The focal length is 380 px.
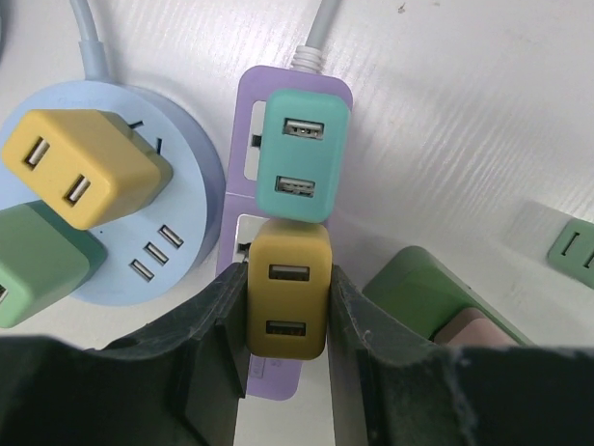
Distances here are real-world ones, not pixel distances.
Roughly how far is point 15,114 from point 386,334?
0.191m

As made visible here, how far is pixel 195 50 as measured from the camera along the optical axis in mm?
186

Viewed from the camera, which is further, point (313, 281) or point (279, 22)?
point (279, 22)

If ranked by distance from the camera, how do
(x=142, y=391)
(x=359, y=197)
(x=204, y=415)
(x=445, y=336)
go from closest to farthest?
(x=142, y=391) < (x=204, y=415) < (x=445, y=336) < (x=359, y=197)

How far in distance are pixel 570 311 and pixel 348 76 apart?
0.554 feet

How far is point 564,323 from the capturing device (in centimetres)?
19.8

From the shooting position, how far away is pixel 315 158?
0.118 meters

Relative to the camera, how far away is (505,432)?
2.8cm

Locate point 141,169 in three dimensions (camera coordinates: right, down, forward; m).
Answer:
(-0.060, -0.021, 0.147)

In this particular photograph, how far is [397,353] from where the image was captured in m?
0.065

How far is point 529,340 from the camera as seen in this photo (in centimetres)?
20.2

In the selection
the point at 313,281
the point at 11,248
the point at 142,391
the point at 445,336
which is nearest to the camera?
the point at 142,391

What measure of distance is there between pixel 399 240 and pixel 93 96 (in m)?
0.161

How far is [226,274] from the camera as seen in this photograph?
126mm

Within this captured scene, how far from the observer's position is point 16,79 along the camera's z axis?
0.648 feet

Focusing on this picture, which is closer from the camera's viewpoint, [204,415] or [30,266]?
[204,415]

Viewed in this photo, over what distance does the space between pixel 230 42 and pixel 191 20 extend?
2.2 cm

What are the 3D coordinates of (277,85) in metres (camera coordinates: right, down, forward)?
(-0.008, -0.055, 0.152)

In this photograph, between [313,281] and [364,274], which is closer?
[313,281]

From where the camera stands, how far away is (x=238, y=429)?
9.32 inches

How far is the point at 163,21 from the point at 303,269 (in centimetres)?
14.5

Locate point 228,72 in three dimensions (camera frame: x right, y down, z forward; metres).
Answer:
(-0.034, -0.074, 0.187)

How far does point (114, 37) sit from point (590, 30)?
0.223 m
